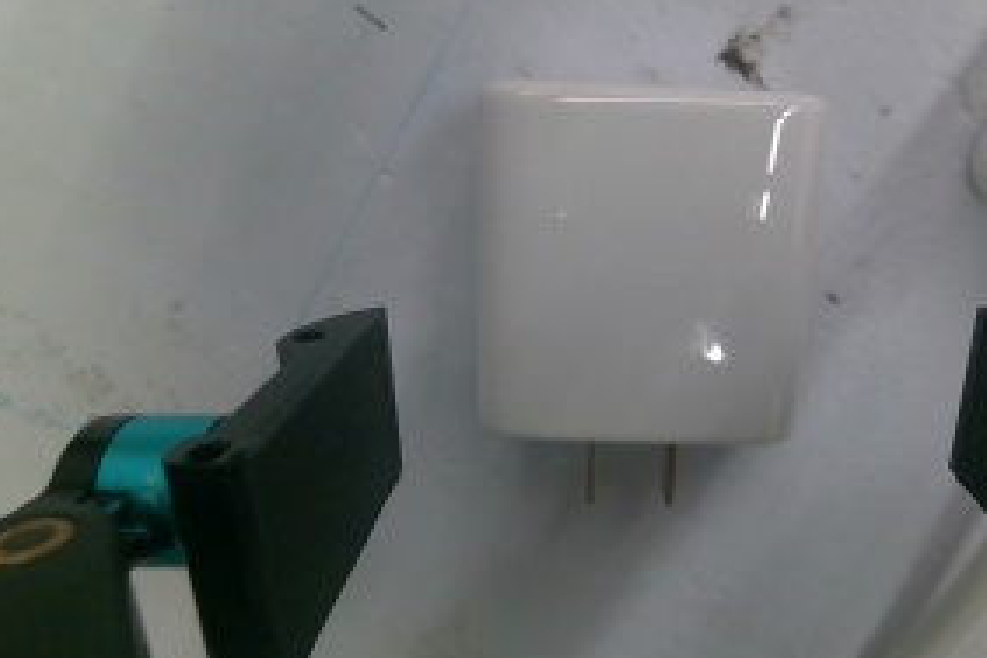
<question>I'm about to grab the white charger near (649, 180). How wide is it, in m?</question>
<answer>0.043 m.</answer>
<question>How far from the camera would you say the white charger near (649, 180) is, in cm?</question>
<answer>9.8 cm.</answer>
